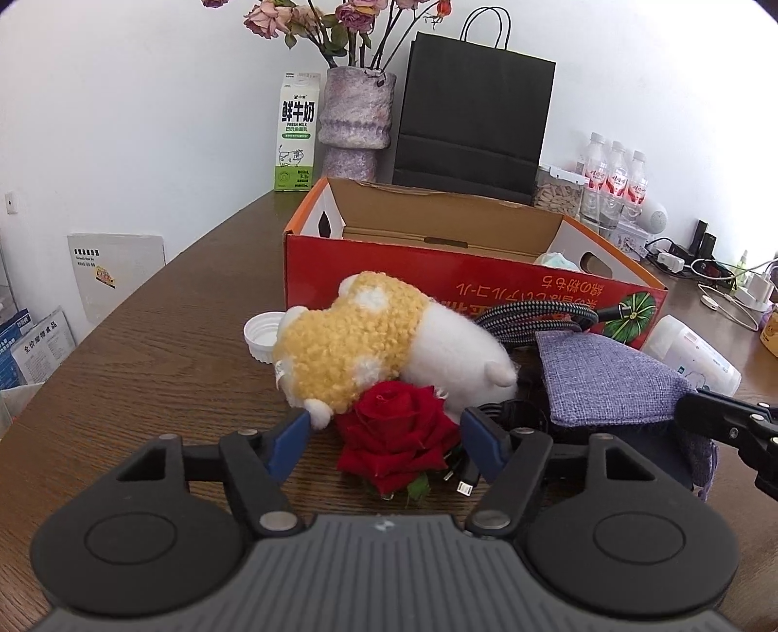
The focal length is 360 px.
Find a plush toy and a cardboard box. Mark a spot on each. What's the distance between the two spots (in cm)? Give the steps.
Plush toy: pixel (382, 330), depth ≈ 19.2 cm
Cardboard box: pixel (498, 237), depth ≈ 47.5 cm
Difference across the image ≈ 20.0 cm
Depth difference = 47.5 − 19.2 = 28.3 cm
Distance = √(difference across the image² + depth difference²) = √(20.0² + 28.3²) = 34.7 cm
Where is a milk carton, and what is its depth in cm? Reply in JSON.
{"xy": [298, 110], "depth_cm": 56.5}
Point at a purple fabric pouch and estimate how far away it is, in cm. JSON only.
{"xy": [601, 382], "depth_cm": 16.2}
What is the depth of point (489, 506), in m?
0.06
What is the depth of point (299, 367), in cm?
16.8
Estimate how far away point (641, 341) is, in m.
0.29
